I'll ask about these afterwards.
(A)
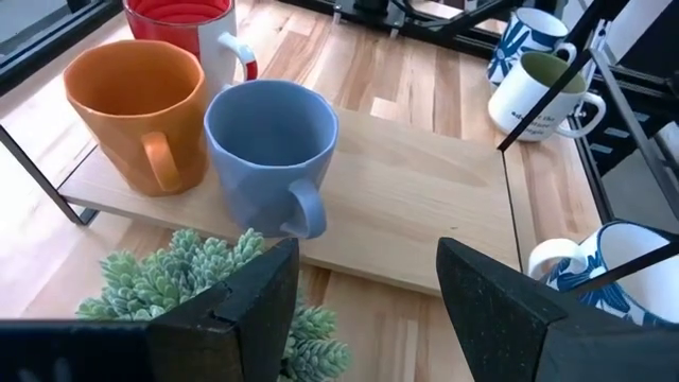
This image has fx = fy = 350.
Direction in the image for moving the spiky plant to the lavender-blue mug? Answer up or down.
Up.

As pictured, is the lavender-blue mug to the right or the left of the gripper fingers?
Left.

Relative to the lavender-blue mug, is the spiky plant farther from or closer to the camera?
Closer.

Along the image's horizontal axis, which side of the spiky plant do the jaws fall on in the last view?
Right.

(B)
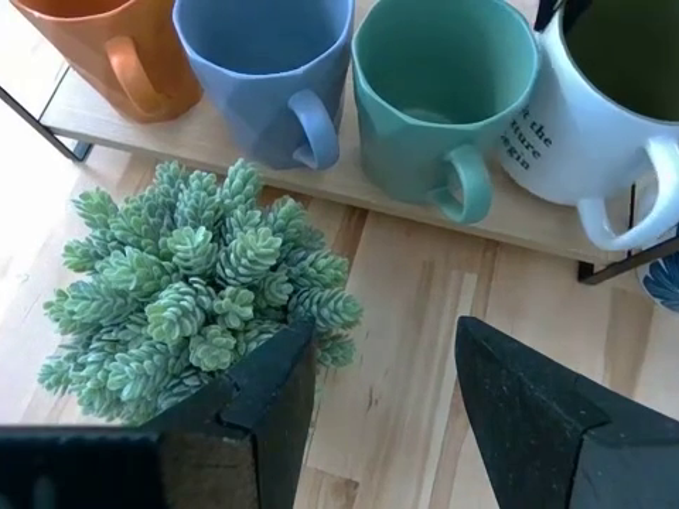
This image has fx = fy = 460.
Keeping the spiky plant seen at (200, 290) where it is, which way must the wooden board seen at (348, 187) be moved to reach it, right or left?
Left.

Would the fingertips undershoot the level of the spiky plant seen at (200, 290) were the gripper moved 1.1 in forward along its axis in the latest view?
Yes.

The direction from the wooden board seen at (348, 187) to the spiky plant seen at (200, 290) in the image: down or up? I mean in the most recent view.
Down.

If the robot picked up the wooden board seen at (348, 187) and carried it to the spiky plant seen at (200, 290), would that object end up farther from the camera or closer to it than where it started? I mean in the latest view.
Closer.

